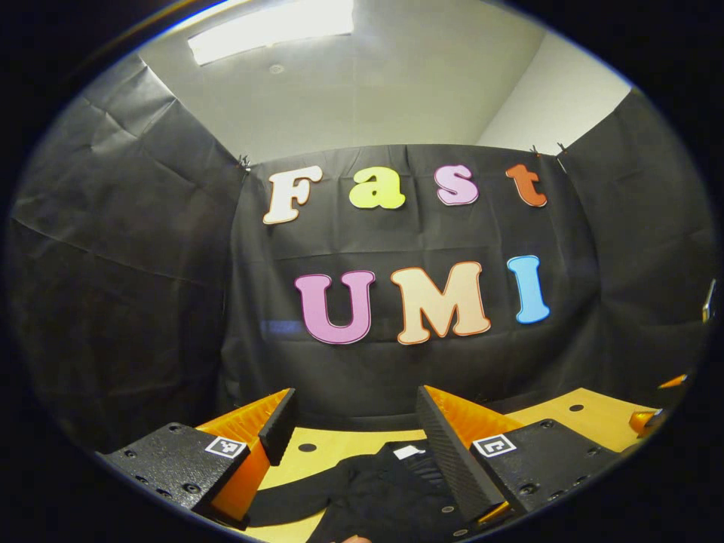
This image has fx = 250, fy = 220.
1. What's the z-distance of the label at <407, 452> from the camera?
16.9 inches
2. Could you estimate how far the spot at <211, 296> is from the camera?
30.9 inches
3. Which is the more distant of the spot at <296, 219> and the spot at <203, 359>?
The spot at <296, 219>
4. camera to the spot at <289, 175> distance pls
41.1 inches
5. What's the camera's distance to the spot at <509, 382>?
25.4 inches
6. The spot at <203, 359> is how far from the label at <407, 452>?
28.9 inches
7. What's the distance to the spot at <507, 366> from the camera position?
26.0 inches
